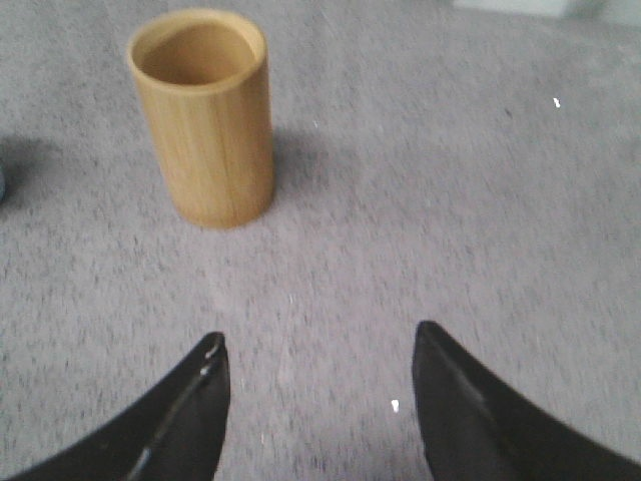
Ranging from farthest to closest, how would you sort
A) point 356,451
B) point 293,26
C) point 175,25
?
point 293,26 → point 175,25 → point 356,451

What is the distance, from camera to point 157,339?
30.7 cm

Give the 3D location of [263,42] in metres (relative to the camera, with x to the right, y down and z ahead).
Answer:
(-0.031, -0.107, 0.285)

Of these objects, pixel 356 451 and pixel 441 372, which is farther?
pixel 356 451

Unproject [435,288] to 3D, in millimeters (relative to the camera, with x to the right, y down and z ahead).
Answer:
(81, 41, 339)

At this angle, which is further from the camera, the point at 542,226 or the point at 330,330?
the point at 542,226

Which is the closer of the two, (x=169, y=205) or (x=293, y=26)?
(x=169, y=205)

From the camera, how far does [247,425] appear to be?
10.98 inches

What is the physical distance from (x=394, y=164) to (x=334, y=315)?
149 millimetres

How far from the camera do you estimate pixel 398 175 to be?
402mm

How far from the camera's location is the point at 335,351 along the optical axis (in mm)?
308

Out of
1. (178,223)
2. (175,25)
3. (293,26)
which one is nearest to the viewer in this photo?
(175,25)

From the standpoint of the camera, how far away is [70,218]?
0.36 m

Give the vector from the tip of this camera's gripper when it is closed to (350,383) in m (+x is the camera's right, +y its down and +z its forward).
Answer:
(0.017, 0.060, 0.179)

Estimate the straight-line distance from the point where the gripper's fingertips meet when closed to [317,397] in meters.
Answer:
0.19

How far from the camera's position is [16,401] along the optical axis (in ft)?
0.92

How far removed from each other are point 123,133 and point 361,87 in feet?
0.71

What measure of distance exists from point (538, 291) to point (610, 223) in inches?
3.72

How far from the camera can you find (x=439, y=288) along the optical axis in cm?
33.9

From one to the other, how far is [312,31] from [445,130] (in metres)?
0.19

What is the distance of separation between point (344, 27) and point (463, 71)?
13.5 centimetres

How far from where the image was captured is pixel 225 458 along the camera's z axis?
0.27 m

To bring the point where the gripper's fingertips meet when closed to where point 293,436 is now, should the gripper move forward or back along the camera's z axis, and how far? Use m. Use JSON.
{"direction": "forward", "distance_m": 0.160}

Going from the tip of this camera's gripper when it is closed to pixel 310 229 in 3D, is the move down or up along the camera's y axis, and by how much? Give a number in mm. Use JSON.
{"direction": "up", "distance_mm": 31}

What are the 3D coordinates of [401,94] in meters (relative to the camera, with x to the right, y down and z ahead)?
(0.079, -0.126, 0.465)

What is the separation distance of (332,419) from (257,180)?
158 mm

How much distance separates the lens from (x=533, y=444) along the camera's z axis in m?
0.07
